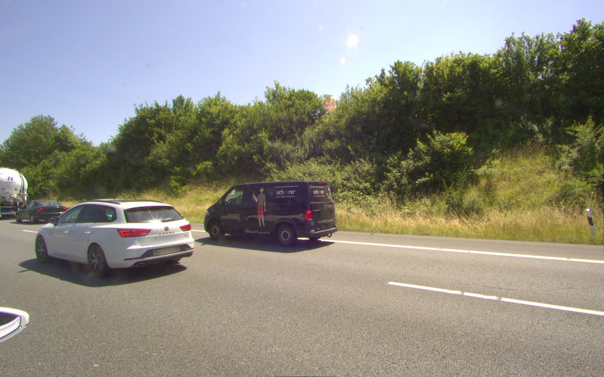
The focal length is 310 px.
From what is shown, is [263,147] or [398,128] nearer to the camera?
[398,128]

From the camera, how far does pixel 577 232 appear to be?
33.3 ft

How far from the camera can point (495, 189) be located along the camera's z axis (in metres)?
15.9

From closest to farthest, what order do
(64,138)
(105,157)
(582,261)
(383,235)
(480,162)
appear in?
(582,261)
(383,235)
(480,162)
(105,157)
(64,138)

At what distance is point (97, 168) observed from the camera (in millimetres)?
38569

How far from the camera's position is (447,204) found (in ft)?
50.7

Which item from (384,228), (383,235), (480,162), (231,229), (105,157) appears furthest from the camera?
(105,157)

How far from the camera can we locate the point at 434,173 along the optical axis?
1757 cm

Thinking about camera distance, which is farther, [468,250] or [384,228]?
[384,228]

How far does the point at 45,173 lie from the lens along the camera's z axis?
48814 millimetres

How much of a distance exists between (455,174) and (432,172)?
1173 millimetres

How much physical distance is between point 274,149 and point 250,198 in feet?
55.4

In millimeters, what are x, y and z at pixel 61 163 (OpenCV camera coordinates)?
(-39219, -4837, 50215)

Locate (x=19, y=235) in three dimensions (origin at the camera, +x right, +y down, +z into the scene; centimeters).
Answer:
(-1151, 160, 1255)

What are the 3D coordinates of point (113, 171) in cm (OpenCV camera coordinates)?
(-2347, -270, 3832)

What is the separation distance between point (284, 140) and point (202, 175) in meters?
8.95

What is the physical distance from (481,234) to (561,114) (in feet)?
41.3

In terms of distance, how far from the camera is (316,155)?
2616cm

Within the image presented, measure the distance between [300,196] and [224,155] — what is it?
22.4m

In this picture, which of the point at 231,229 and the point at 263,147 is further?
the point at 263,147

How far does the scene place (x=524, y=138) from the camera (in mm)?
18990

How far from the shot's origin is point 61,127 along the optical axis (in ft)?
182

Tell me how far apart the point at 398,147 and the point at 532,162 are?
819 centimetres
